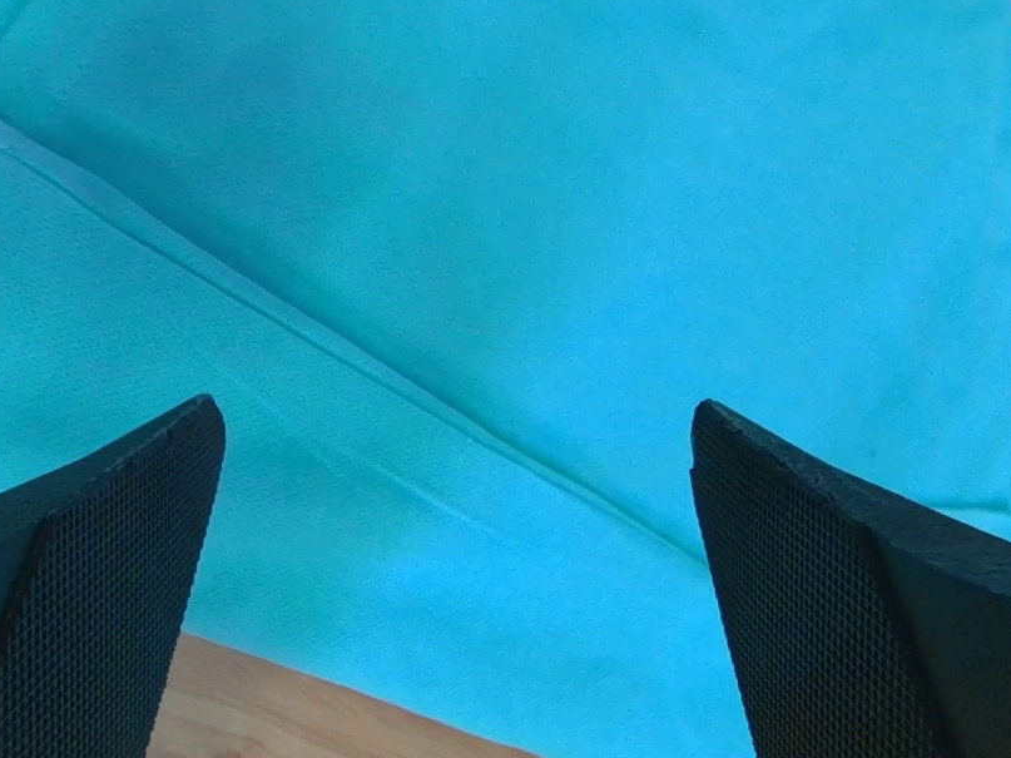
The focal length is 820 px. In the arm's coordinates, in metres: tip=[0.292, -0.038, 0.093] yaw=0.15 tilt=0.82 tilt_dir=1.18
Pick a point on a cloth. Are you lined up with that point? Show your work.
Cloth: at (472, 154)
Where the gripper would land, going straight down: (306, 329)
Gap right in the image ≈ 0.051 m
Gap up in the image ≈ 0.047 m
Image right, in the arm's axes = (cos(yaw), sin(yaw)) = (cos(0.15), sin(0.15)) = (0.989, 0.149)
Image up, in the arm's axes = (-sin(yaw), cos(yaw)) = (-0.149, 0.989)
Move = gap right × image right + gap up × image up = 0.051 × (0.989, 0.149) + 0.047 × (-0.149, 0.989) = (0.043, 0.054) m
Goal = tip + move = (0.292, -0.038) + (0.043, 0.054) = (0.335, 0.016) m
Distance to move = √(0.043² + 0.054²) = 0.069 m
Lined up (within 0.02 m)? 0.069 ≥ 0.02, so no
